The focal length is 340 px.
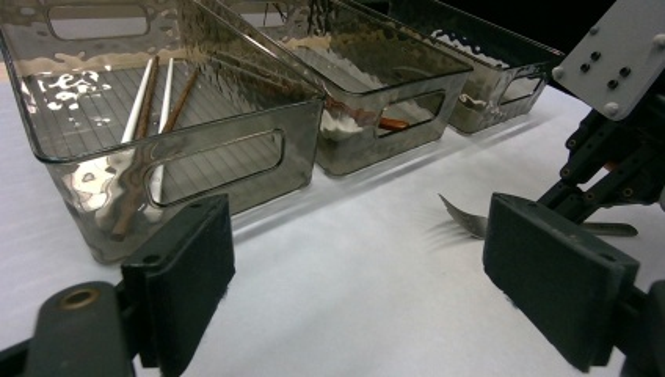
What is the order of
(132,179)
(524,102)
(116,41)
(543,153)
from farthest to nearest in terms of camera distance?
1. (524,102)
2. (543,153)
3. (116,41)
4. (132,179)

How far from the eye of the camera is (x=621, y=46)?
0.595ft

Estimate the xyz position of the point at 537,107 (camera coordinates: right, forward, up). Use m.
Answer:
(0.281, 0.464, 0.111)

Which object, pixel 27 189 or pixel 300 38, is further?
pixel 300 38

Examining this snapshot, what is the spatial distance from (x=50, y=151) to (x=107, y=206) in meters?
0.13

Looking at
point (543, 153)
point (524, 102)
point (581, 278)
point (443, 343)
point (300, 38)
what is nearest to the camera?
point (581, 278)

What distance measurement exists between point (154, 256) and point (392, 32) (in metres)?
0.38

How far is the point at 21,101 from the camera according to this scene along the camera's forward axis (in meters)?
0.17

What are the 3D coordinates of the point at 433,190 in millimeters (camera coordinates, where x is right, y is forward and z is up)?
(86, 290, -2)

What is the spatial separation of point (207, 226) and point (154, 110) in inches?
10.75

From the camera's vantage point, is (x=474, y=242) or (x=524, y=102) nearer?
(x=474, y=242)

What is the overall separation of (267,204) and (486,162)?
22.5 centimetres

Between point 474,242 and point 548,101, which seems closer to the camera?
point 474,242

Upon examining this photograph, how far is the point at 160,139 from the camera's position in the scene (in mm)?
161

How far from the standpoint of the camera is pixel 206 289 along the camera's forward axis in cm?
8.2

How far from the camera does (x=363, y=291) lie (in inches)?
8.06

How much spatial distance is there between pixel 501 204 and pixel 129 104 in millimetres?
332

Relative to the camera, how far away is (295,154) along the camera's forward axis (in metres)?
0.23

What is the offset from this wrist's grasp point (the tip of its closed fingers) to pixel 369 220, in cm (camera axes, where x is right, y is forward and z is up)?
(1.8, 13.7, -1.6)

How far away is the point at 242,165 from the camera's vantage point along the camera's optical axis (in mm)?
272

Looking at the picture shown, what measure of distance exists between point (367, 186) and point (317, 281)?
4.04 inches

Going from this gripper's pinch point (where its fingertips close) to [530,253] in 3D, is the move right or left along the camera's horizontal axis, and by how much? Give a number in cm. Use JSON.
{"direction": "right", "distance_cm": 3.6}

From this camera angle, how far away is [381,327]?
0.620 feet

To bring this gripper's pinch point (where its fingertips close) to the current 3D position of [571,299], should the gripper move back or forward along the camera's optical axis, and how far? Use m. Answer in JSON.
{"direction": "back", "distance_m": 0.046}

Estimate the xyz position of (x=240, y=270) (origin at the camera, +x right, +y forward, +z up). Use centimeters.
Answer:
(-5.4, 20.2, -4.9)

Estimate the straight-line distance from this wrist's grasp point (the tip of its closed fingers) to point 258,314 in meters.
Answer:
0.10

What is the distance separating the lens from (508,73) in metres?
0.33
